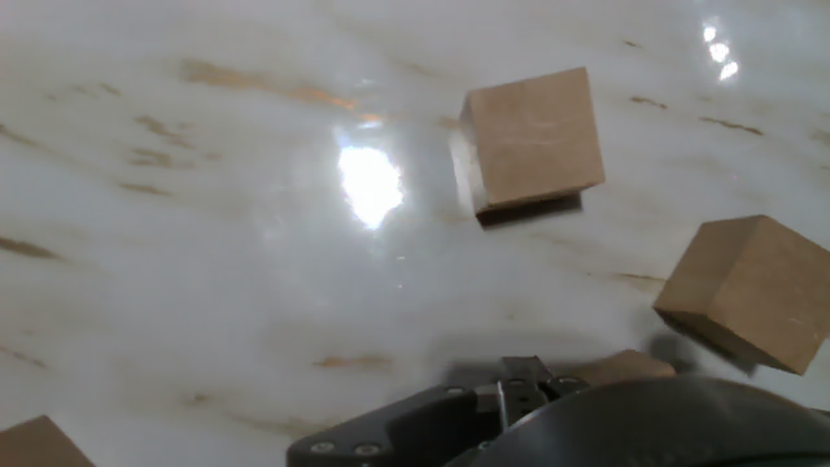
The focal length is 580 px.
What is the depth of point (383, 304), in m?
0.337
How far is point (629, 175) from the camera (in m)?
0.347
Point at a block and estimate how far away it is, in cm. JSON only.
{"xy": [528, 125], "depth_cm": 28.4}
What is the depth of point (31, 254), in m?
0.333
